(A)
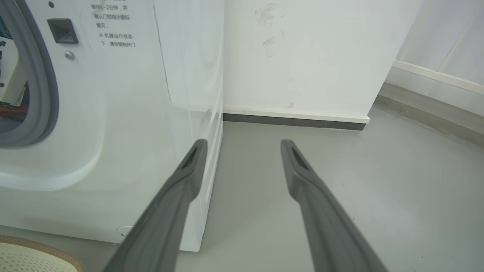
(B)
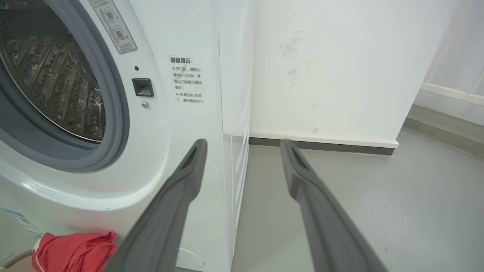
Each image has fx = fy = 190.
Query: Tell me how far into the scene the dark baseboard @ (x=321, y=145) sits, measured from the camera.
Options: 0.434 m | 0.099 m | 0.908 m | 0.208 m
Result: 0.908 m
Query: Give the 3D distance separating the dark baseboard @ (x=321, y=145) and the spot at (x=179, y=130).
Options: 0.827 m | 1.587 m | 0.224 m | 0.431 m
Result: 0.827 m
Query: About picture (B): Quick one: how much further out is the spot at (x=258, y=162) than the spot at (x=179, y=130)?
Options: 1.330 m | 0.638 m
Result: 0.638 m
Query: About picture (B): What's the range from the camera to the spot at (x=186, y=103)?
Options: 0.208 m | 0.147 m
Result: 0.208 m
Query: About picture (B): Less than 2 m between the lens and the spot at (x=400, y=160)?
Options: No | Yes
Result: Yes
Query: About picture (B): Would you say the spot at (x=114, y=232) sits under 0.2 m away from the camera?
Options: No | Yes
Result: No
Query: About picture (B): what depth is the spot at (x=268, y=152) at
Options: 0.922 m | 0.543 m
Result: 0.922 m
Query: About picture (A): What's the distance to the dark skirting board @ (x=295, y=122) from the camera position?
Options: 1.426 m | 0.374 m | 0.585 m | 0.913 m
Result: 0.913 m
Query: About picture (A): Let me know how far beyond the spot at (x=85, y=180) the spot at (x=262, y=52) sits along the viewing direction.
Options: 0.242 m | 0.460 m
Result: 0.460 m
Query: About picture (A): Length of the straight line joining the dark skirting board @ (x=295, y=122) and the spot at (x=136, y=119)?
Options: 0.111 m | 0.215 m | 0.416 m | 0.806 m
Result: 0.806 m
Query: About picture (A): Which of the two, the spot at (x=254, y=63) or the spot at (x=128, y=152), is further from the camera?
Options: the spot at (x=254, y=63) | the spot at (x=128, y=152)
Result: the spot at (x=254, y=63)
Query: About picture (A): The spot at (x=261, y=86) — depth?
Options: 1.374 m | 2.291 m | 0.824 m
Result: 0.824 m
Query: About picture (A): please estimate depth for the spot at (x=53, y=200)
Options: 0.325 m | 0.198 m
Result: 0.325 m
